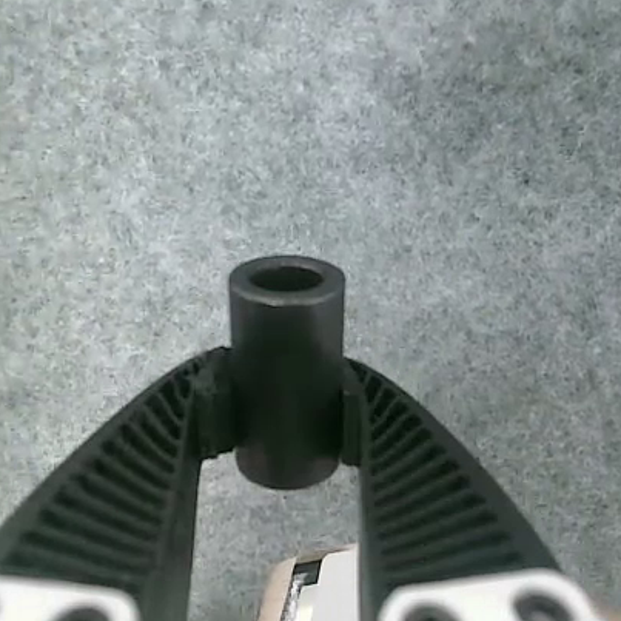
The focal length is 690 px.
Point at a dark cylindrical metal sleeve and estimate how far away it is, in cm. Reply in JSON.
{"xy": [304, 430], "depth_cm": 12.2}
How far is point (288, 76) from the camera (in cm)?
23.0
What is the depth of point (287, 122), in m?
0.231
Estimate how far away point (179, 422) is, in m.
0.111
